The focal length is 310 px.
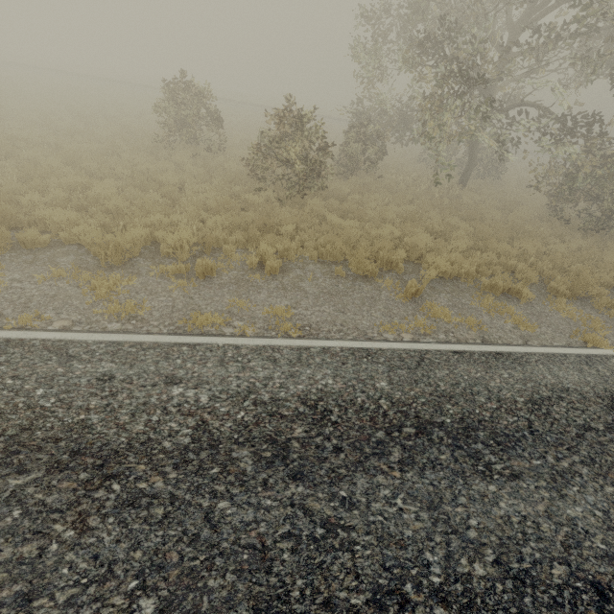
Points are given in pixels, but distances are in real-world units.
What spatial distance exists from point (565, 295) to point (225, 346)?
8.89m

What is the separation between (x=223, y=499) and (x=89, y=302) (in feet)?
14.0

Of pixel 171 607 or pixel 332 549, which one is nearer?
pixel 171 607

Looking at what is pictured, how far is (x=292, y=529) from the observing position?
9.45ft

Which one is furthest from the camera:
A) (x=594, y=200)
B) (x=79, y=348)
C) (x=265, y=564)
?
(x=594, y=200)

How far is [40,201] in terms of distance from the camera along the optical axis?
8.27 meters

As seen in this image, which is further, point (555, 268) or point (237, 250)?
point (555, 268)

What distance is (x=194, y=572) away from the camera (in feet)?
8.32

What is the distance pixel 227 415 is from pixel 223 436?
0.28 meters

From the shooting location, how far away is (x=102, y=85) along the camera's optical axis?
31.4 meters

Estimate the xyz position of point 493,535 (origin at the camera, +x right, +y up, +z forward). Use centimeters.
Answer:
(188, -230, 309)

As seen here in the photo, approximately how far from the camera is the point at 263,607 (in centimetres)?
242

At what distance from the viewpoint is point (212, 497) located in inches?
118

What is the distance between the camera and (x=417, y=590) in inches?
104

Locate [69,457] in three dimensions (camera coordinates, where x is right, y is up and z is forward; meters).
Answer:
(-2.41, -1.52, 3.12)

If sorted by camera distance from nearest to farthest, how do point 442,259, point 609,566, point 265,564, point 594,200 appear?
point 265,564 < point 609,566 < point 442,259 < point 594,200

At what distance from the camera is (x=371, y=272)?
25.1 feet

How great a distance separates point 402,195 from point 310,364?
10247 mm

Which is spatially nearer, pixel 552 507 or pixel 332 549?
pixel 332 549

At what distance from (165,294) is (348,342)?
11.8ft

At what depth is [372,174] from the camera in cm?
1516

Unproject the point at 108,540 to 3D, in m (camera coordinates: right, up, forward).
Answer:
(-1.69, -1.99, 2.62)
